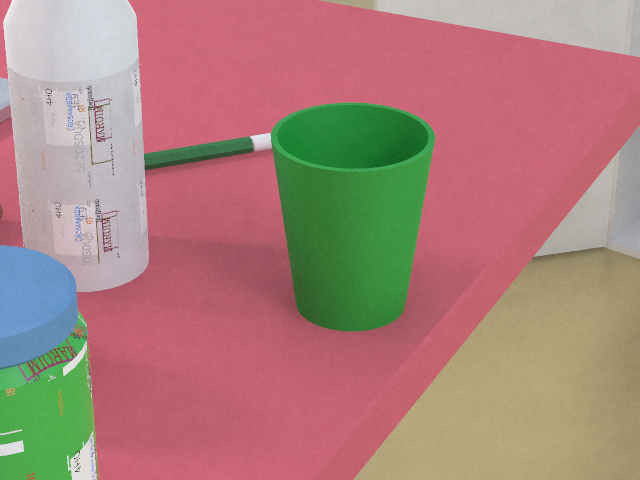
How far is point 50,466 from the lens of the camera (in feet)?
1.88

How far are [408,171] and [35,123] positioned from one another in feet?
0.59

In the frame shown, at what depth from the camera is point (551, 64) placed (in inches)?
43.26

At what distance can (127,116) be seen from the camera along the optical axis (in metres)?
0.81

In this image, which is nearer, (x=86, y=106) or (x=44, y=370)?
(x=44, y=370)

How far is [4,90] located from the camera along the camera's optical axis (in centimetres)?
102.9

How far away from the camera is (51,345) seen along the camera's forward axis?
557mm

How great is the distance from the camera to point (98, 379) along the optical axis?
30.19 inches

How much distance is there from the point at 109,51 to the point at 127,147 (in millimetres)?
53

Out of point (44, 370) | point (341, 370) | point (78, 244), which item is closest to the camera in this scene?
point (44, 370)

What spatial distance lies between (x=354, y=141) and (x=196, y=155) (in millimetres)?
165

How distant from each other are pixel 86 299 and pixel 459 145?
0.875 feet

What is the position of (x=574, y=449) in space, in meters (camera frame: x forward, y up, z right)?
(1.793, -0.223, 0.271)

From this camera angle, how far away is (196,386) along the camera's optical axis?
76.2cm

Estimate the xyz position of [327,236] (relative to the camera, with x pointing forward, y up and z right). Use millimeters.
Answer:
(774, 2, 3)

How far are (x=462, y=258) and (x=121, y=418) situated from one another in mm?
217

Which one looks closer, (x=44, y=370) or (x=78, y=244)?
(x=44, y=370)

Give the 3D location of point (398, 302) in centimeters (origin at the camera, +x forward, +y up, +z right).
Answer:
(80.8, -3.0, 3.8)

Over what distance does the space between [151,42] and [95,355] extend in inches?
15.50

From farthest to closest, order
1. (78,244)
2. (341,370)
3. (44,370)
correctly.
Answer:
(78,244) > (341,370) > (44,370)

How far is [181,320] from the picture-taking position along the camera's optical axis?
0.81m

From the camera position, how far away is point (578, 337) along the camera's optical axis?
199.3 cm
